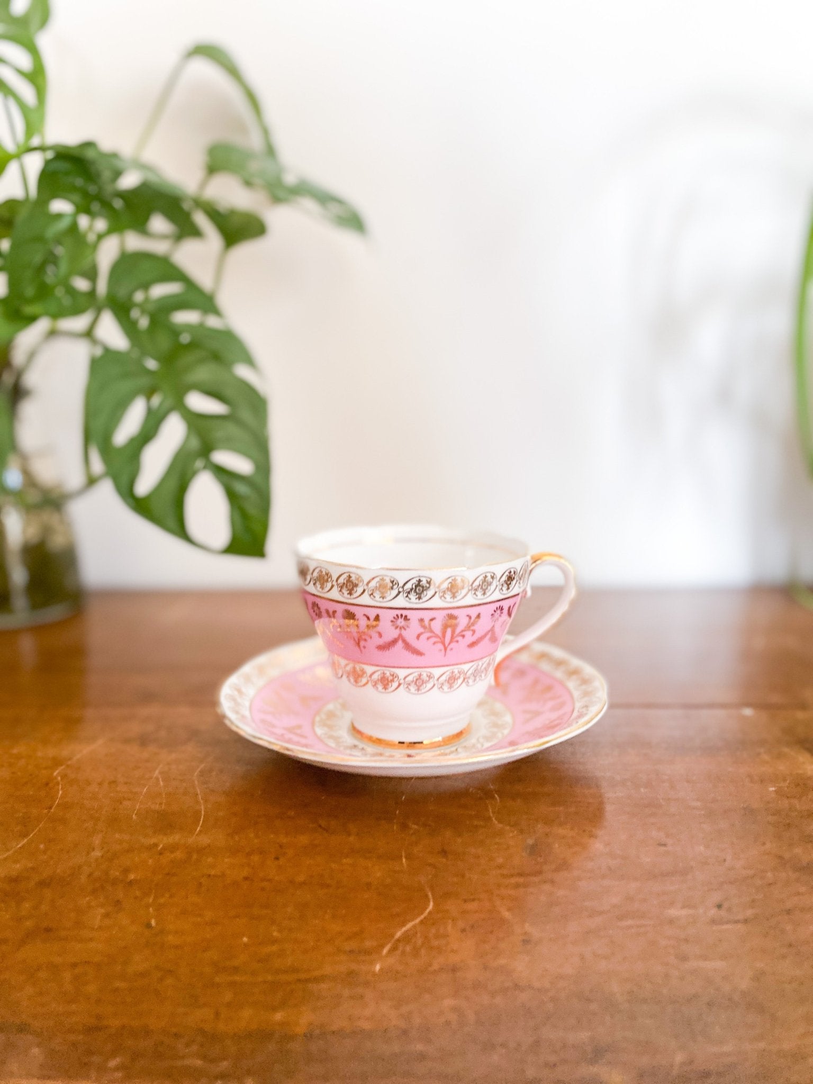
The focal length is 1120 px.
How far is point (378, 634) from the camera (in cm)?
39.0
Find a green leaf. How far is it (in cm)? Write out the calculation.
Location: (166, 391)
Edge pixels: (129, 253), (229, 552)
Span in the image = √((229 - 129)² + (552 - 253)²) = 315 px
Real span ≈ 13.5 cm
Depth = focal length × real span / span in the image = 1120 × 13.5 / 315 = 48.0 cm
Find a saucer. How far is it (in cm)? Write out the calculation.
Location: (490, 740)
Edge pixels: (223, 714), (604, 711)
Span in the image = √((604 - 223)² + (714 - 711)²) = 381 px
Real span ≈ 14.6 cm
Depth = focal length × real span / span in the image = 1120 × 14.6 / 381 = 42.9 cm
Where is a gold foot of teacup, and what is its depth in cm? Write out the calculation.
Location: (411, 743)
Edge pixels: (354, 736), (463, 737)
Span in the image = √((463 - 354)² + (737 - 736)²) = 109 px
Real span ≈ 3.9 cm
Depth = focal length × real span / span in the image = 1120 × 3.9 / 109 = 40.1 cm
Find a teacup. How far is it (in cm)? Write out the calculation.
Location: (417, 622)
Edge pixels: (326, 646), (574, 581)
Span in the image = √((574 - 326)² + (646 - 581)²) = 256 px
Real span ≈ 9.0 cm
Depth = focal length × real span / span in the image = 1120 × 9.0 / 256 = 39.4 cm
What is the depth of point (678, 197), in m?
0.61
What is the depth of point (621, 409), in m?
0.63
